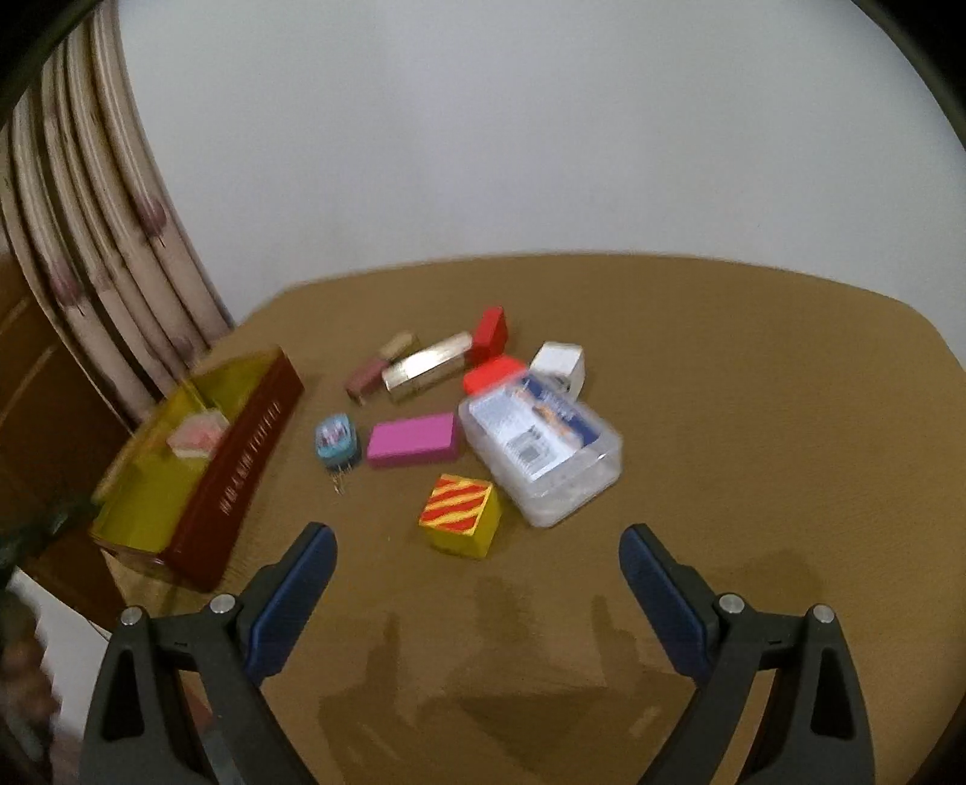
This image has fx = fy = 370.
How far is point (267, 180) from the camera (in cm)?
52.9
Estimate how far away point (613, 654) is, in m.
0.148
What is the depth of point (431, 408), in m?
0.310
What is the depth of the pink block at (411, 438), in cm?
28.0
